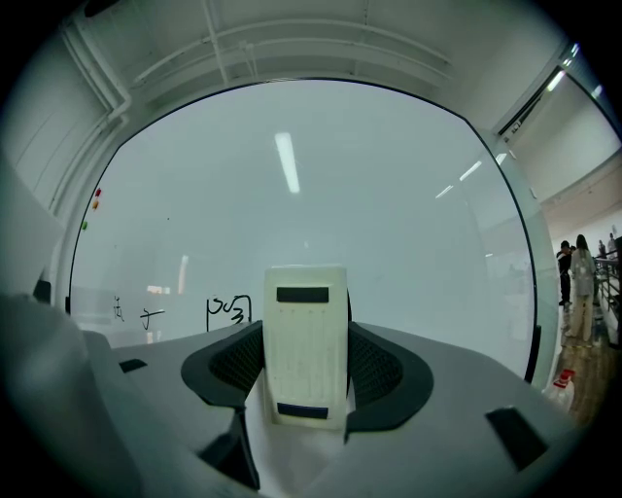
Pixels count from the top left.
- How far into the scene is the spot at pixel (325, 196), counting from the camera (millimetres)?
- 143 millimetres
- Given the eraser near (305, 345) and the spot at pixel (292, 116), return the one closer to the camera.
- The eraser near (305, 345)
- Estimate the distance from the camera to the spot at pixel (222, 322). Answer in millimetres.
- 114 millimetres
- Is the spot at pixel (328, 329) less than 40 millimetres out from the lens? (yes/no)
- No
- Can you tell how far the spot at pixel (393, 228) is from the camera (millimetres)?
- 130 millimetres
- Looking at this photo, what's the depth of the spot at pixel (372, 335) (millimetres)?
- 69 millimetres
